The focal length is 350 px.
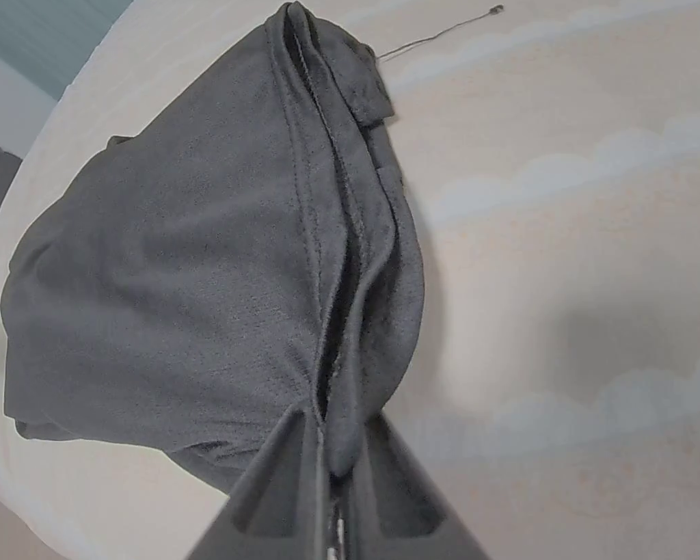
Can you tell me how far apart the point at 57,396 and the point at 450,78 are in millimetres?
253

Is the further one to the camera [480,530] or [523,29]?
[523,29]

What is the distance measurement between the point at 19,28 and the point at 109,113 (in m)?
1.966

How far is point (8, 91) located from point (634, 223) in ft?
8.269

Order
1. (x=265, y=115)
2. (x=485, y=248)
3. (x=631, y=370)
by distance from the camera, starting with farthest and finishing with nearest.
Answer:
(x=265, y=115) → (x=485, y=248) → (x=631, y=370)

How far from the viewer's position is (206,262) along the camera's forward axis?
0.137 metres

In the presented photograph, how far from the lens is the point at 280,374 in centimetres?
11.3

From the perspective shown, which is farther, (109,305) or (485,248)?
(109,305)

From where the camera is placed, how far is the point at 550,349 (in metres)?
0.094

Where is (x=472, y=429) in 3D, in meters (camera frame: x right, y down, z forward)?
(0.034, 0.043, 0.096)

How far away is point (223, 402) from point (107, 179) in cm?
16.3

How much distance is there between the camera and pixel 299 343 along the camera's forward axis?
0.113 meters

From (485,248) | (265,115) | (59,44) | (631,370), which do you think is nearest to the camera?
(631,370)

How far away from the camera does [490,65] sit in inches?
5.24

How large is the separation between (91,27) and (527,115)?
2.144 meters

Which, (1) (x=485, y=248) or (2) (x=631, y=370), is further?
(1) (x=485, y=248)

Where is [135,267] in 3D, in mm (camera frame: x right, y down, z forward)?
(-103, -3, 153)

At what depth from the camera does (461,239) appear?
116 millimetres

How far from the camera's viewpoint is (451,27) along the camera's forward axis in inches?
5.92

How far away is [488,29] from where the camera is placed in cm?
14.0

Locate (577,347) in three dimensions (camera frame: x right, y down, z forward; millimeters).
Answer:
(63, 21, 91)

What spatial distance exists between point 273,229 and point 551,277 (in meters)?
0.096

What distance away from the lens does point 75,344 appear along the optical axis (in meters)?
0.153
